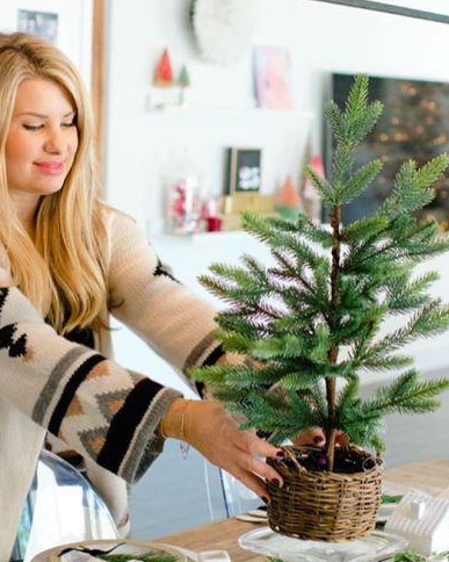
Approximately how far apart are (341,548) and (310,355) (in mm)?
307

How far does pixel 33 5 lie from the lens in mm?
4730

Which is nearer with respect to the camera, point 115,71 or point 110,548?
point 110,548

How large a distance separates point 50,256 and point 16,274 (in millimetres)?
125

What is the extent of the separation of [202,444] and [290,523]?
19 cm

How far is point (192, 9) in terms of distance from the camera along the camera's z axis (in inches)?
271

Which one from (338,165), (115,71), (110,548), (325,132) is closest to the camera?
(338,165)

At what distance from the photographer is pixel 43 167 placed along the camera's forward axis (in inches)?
86.8

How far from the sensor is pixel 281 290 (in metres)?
1.68

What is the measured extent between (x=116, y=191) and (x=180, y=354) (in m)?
4.26

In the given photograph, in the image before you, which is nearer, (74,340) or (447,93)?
(74,340)

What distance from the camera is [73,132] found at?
7.37ft

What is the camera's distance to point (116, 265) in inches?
94.2

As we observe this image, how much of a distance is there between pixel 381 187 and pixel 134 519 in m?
4.19

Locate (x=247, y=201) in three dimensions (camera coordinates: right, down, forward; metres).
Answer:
(0.12, -0.42, 7.35)

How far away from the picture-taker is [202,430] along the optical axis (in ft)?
6.07

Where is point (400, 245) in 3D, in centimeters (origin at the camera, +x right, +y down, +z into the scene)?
(21, -4, 167)

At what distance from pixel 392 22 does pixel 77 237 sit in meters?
6.57

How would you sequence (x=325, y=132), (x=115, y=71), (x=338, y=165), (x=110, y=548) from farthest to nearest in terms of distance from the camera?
(x=325, y=132), (x=115, y=71), (x=110, y=548), (x=338, y=165)

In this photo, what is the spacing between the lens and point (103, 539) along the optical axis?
7.13ft

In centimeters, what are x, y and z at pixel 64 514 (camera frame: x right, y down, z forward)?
(-26, 38, 222)

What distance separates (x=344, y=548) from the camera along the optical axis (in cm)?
178
